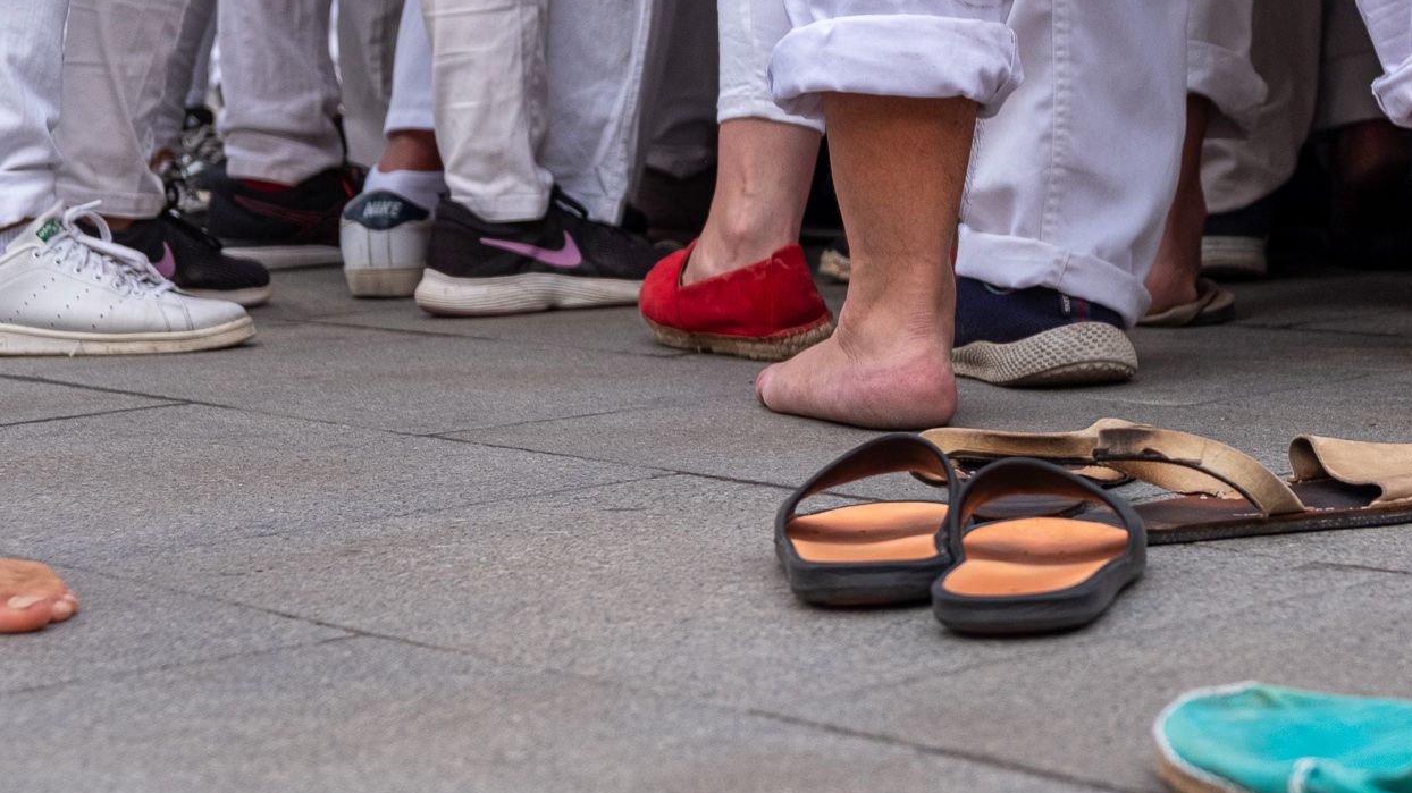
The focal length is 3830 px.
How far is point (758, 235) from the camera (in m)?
2.403
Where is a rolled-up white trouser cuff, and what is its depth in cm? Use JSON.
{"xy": [893, 60], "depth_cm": 196.3}
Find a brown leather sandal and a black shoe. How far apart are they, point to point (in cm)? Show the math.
Brown leather sandal: pixel (1246, 480), depth ~ 173.4 cm
Black shoe: pixel (530, 262), depth ~ 272.6 cm
Gap in the image plane ~ 52.7 cm
Depth gap = 272.6 - 173.4 = 99.2 cm
Total distance = sqrt(gap in the image plane**2 + depth gap**2) = sqrt(52.7**2 + 99.2**2) = 112.3 cm
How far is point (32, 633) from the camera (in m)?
1.596
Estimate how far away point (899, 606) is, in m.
1.615
